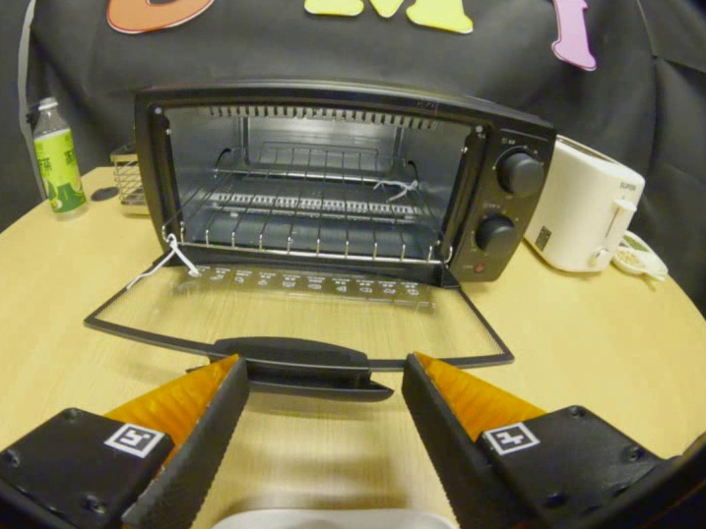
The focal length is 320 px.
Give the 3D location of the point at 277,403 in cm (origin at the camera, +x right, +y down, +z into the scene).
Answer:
(-4.7, 10.6, 19.0)

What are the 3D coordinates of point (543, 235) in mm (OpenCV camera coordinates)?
(242, -37, 357)

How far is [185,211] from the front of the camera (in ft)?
0.881

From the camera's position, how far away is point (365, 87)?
0.182m

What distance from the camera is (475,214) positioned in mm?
249

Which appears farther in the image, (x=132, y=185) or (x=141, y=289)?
(x=132, y=185)

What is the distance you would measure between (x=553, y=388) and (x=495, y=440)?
0.197m

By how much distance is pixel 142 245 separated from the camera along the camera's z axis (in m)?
0.314

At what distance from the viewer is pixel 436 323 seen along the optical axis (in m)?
0.265

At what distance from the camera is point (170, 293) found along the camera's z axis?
0.851 feet

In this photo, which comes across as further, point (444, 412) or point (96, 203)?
point (96, 203)

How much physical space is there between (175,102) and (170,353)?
214mm

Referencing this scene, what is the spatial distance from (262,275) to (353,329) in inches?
4.21

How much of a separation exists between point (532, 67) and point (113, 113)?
35.99 inches

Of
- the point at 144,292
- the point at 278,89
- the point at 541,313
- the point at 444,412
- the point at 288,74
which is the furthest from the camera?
the point at 288,74

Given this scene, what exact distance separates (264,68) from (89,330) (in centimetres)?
55.5

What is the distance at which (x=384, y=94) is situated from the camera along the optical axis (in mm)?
183

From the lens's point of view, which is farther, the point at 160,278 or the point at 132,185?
the point at 132,185

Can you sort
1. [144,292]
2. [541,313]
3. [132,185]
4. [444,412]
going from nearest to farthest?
1. [444,412]
2. [144,292]
3. [541,313]
4. [132,185]

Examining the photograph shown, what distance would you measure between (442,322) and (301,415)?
147mm

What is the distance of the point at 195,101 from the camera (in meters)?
0.177

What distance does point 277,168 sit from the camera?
1.420ft

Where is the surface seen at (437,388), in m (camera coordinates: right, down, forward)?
(0.034, 0.056, 0.114)
